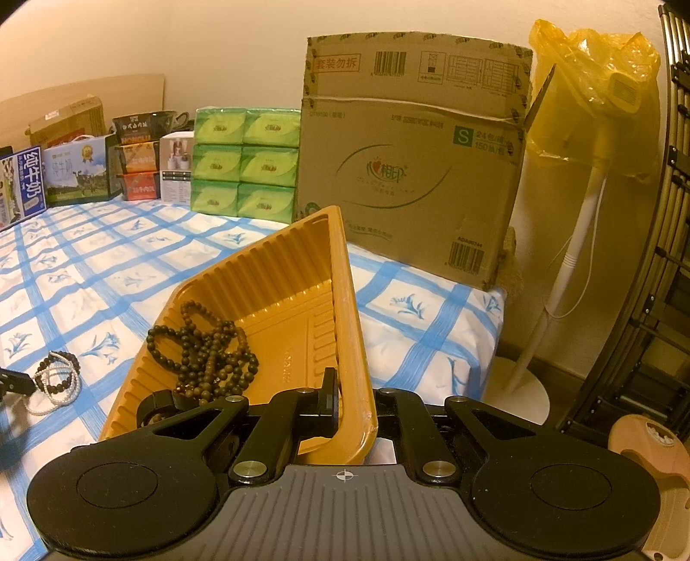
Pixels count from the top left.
[request] Tell me how far into the scene the orange tray at (345, 276) sits, measured from the camera. [cm]
[reply] 18.7 cm.
[request] Tell me how far into the scene the point at (493, 343) sits, measured from the camera. [cm]
[reply] 43.2 cm.
[request] Tell me how far into the scene the point at (545, 65) sits, measured from the camera. [cm]
[reply] 45.4 cm.
